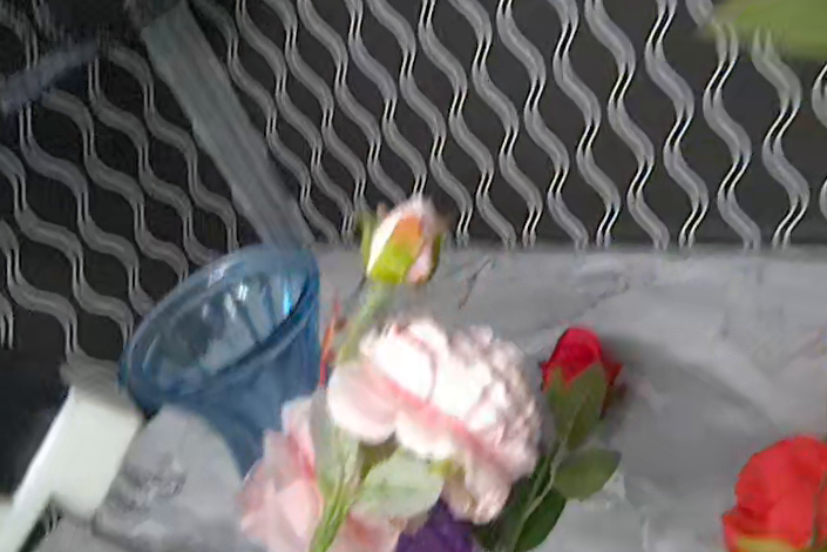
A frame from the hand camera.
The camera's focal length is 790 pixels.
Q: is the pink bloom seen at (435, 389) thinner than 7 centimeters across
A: yes
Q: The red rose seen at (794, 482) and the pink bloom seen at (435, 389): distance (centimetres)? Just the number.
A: 23.6
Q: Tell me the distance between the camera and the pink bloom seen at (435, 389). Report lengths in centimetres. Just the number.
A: 25.2
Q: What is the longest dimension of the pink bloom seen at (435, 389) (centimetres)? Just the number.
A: 6.8
